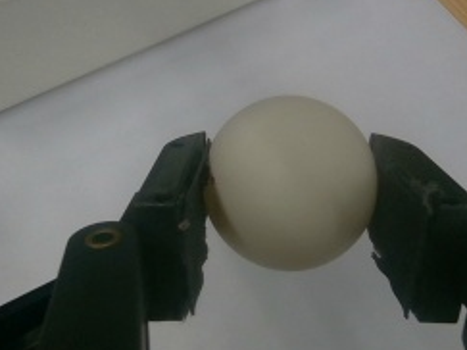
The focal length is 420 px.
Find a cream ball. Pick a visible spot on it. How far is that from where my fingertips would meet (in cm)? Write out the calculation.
Where the fingertips would meet: at (278, 170), depth ≈ 11.2 cm
Cream ball: at (289, 195), depth ≈ 8.7 cm
Forward = object depth − fingertip depth = 8.7 − 11.2 = -2.5 cm
Right of the fingertips ≈ 0.0 cm
Down from the fingertips ≈ 0.4 cm
Total distance = √(forward² + right² + down²) = √((-2.5)² + 0.0² + 0.4²) = 2.5 cm
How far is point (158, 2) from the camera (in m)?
0.260
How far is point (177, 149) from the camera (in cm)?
9.8
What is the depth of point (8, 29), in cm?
21.1
